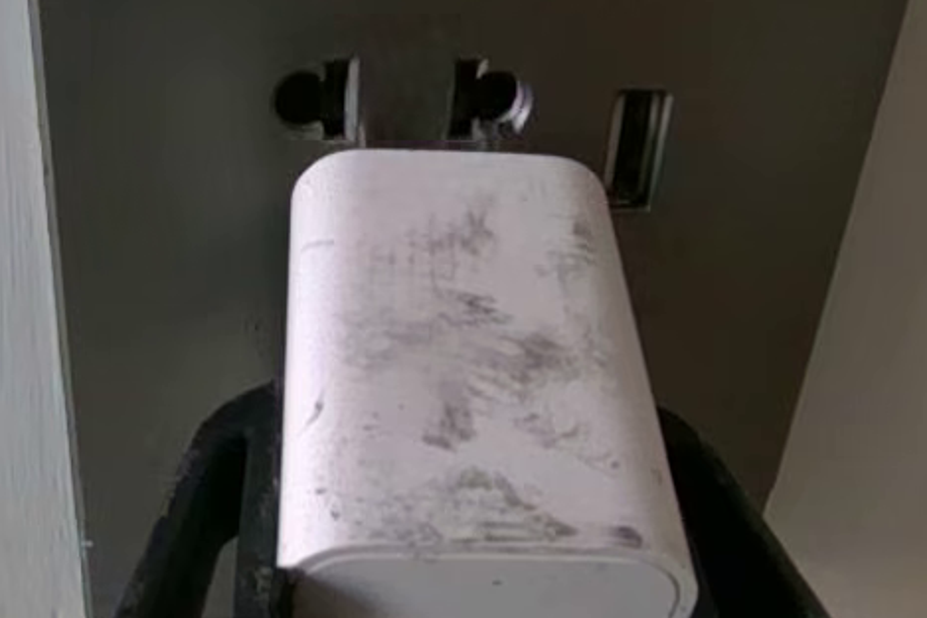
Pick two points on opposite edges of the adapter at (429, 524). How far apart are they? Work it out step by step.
Real size ≈ 3.0 cm
Edges: (277, 550), (673, 483)
Apparent size = √((673 - 277)² + (550 - 483)²) = 402 px
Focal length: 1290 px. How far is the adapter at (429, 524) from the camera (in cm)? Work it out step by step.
Depth = focal length × real size / apparent size = 1290 × 3.0 / 402 = 9.6 cm
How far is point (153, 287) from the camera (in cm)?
13.9
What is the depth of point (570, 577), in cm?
9.2
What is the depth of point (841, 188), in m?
0.143
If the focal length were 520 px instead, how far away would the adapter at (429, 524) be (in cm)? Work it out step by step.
Depth = focal length × real size / apparent size = 520 × 3.0 / 402 = 3.9 cm
